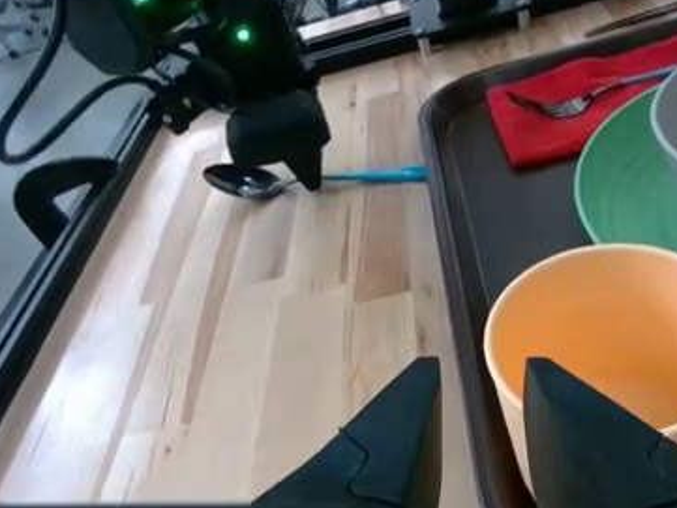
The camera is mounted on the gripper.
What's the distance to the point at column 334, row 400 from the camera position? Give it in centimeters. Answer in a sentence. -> From the lens, the point at column 334, row 400 is about 33.8 cm away.
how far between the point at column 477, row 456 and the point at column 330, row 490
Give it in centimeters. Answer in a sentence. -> distance from the point at column 477, row 456 to the point at column 330, row 490 is roughly 21.4 cm
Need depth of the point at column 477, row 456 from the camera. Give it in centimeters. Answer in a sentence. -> The point at column 477, row 456 has a depth from the camera of 25.6 cm.
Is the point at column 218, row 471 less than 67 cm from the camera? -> Yes.
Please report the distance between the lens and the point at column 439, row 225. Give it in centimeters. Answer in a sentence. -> In camera coordinates, the point at column 439, row 225 has a depth of 38.9 cm.
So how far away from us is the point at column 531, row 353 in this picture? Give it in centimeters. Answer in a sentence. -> The camera is separated from the point at column 531, row 353 by 22.9 cm.
